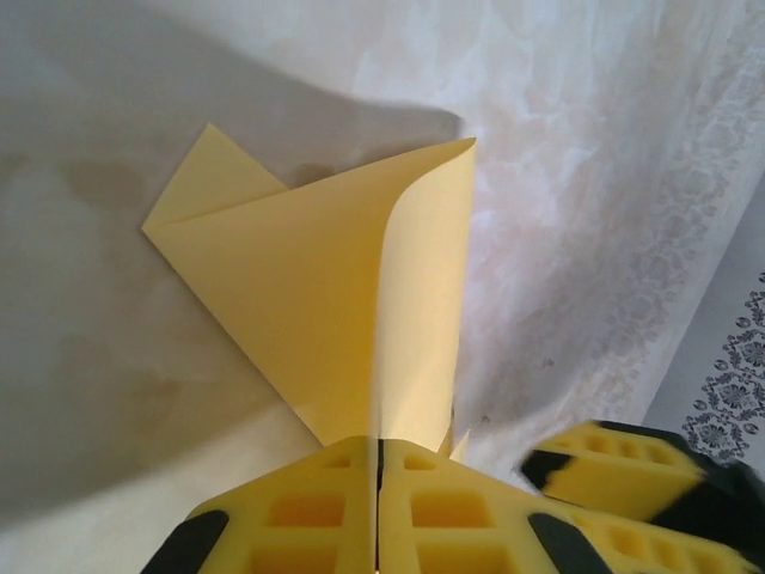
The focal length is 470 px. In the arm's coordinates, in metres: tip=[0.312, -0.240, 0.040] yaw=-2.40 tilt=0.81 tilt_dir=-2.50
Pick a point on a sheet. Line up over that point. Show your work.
Sheet: pixel (300, 275)
Going straight down, the gripper lands at: (300, 401)
Error right in the image ~ 0.003 m
Error up in the image ~ 0.033 m
Image right, in the arm's axes = (cos(yaw), sin(yaw)) = (cos(-2.40), sin(-2.40)) = (-0.737, -0.675)
Image up, in the arm's axes = (-sin(yaw), cos(yaw)) = (0.675, -0.737)
Move = error right * image right + error up * image up = 0.003 * (-0.737, -0.675) + 0.033 * (0.675, -0.737) = (0.020, -0.026) m
New position = tip + move = (0.312, -0.240) + (0.020, -0.026) = (0.332, -0.266) m
Length of the move = sqrt(0.020**2 + (-0.026)**2) = 0.033 m
Lined up to begin with (within 0.02 m)? 0.033 >= 0.02, so no
